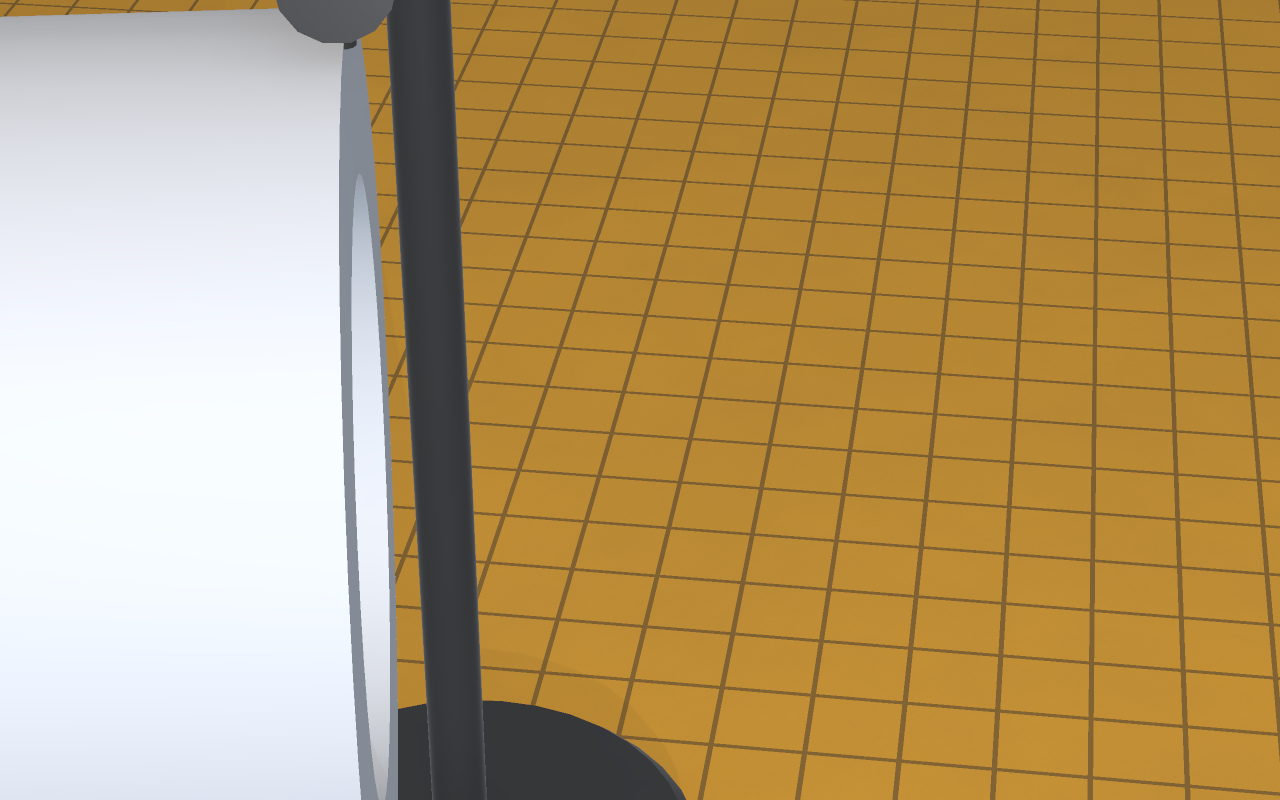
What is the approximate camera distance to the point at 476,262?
0.837 meters

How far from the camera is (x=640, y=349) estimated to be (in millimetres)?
792

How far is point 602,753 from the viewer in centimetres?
61.3

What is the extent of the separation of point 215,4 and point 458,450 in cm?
51.1

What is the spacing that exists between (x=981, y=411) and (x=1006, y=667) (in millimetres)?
117

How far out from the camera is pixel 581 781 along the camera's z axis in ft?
1.985

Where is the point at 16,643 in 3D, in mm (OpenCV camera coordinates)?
(-62, 24, 275)

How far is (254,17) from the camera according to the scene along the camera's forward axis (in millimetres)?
314

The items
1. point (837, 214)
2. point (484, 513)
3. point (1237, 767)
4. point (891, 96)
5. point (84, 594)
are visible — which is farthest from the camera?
point (891, 96)

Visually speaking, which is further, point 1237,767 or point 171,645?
point 1237,767

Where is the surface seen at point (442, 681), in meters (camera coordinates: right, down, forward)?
(-0.040, 0.057, 0.560)

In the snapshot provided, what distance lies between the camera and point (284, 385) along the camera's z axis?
0.905ft

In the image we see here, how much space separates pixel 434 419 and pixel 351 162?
21.8 cm

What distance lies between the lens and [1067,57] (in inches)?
37.83

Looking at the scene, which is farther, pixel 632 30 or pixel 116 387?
pixel 632 30

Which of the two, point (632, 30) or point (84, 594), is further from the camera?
point (632, 30)

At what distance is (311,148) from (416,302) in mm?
226

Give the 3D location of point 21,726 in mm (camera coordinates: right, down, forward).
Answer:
(-62, 33, 277)

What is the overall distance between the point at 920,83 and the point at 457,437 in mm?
448

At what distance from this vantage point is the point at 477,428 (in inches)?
29.76

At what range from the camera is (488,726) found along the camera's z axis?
24.48 inches

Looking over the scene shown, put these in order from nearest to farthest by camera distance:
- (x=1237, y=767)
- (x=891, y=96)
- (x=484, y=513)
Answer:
(x=1237, y=767) < (x=484, y=513) < (x=891, y=96)
